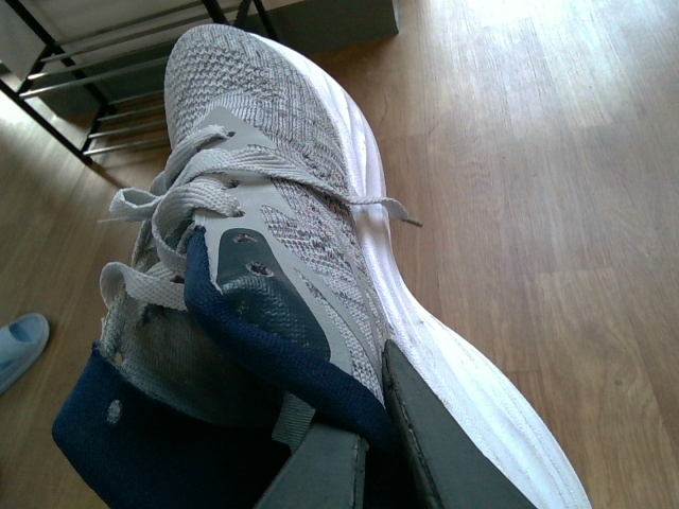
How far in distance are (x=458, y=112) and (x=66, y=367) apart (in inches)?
32.12

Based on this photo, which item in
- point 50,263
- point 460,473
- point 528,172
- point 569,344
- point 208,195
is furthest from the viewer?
point 50,263

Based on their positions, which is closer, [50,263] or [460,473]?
[460,473]

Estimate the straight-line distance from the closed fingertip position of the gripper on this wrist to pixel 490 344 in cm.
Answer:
47.4

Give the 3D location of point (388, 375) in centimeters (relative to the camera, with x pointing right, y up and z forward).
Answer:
(0.9, -2.2, 8.0)

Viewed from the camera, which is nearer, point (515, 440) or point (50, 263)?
point (515, 440)

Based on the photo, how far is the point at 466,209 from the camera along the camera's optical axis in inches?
25.37

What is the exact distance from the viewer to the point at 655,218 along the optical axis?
558 mm

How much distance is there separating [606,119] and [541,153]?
0.381 feet

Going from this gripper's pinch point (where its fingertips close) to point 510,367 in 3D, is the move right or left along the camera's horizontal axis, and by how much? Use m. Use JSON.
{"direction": "right", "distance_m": 0.199}

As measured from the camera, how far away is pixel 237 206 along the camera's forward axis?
0.105 m

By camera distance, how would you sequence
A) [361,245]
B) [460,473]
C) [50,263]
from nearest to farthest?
[460,473], [361,245], [50,263]

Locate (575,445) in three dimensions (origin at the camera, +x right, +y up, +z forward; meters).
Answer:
(0.255, -0.201, 0.452)

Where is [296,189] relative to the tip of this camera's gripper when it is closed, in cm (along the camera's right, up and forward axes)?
(-2.0, 4.2, 1.9)

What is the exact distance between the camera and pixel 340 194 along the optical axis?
13.9 cm

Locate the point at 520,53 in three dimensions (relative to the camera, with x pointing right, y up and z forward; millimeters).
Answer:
(340, 389, 790)

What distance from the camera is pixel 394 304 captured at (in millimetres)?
140

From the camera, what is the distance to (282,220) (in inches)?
4.10

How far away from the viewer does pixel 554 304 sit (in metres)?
0.539

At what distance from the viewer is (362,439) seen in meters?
0.065

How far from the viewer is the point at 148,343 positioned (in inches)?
4.49

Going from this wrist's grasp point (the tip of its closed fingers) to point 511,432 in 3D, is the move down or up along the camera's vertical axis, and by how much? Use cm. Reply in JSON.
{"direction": "down", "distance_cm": 2.7}

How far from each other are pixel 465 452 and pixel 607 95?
802 millimetres

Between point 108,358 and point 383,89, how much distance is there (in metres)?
0.825

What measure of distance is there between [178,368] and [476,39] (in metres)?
0.922

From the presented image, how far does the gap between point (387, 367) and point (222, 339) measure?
32mm
